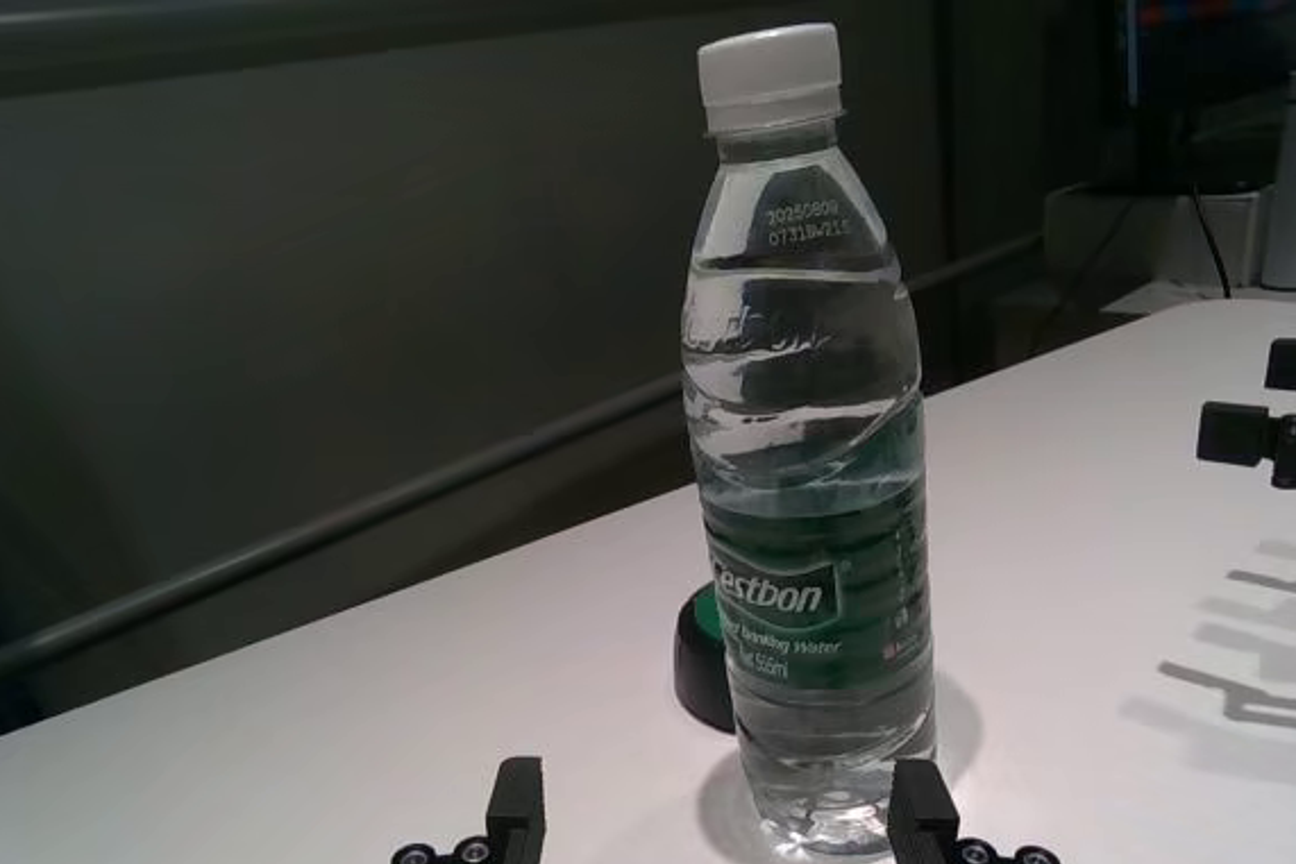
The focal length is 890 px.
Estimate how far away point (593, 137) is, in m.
0.81
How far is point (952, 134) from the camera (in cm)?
113.2
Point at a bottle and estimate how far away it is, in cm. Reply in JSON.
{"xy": [802, 352], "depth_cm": 20.4}
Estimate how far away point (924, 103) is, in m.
1.09
